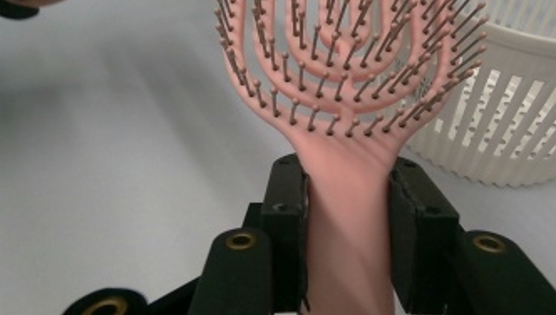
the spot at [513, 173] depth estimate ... 18 cm
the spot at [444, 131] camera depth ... 18 cm
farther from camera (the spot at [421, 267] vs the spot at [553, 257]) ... the spot at [553, 257]
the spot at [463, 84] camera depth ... 16 cm
